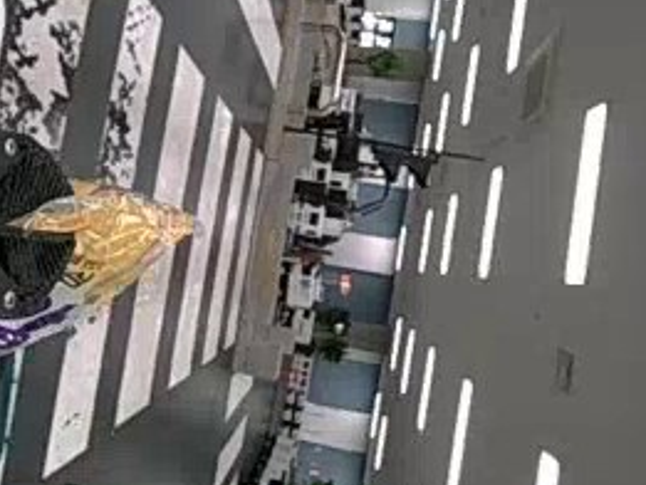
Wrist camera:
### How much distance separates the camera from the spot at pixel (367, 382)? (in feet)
48.3

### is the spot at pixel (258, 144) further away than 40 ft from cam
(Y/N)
N

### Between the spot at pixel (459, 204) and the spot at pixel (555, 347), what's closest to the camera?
spot at pixel (555, 347)

